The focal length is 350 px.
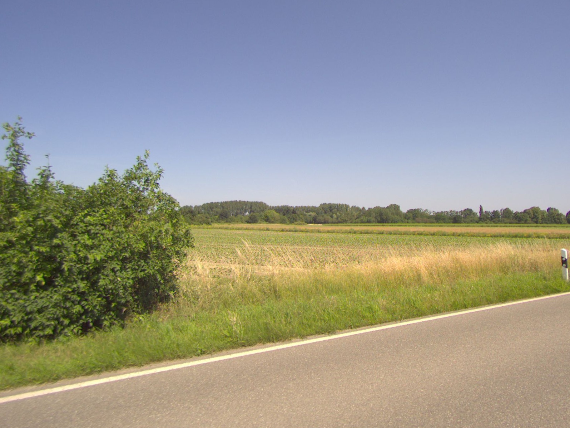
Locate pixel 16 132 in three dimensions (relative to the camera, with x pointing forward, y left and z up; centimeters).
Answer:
(453, 341, 99)

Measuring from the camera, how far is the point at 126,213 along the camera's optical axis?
6.04 metres

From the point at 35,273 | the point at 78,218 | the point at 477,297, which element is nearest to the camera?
the point at 35,273

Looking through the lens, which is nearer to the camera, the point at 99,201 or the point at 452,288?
the point at 99,201

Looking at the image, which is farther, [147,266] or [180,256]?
[180,256]

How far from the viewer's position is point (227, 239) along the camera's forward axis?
173 ft

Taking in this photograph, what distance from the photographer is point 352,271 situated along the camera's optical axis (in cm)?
813

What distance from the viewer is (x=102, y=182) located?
6033 millimetres

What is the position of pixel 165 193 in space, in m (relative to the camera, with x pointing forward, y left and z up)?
(6.75, 2.28, 0.38)

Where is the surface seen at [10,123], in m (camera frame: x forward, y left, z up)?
(4.49, 3.46, 1.10)

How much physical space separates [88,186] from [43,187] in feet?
1.87

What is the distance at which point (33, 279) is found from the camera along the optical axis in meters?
4.70

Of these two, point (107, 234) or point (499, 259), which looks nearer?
point (107, 234)

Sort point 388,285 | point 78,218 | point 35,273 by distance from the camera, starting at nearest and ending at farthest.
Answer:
point 35,273
point 78,218
point 388,285

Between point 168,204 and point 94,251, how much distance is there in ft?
4.69

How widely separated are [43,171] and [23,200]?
759mm

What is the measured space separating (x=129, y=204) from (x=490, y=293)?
24.2 feet

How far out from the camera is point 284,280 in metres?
7.21

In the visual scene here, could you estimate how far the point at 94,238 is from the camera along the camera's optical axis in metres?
5.08

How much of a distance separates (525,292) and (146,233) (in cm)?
803

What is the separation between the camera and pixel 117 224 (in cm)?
543

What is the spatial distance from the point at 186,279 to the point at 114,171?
2.44 metres

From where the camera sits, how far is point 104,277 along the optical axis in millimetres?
5050
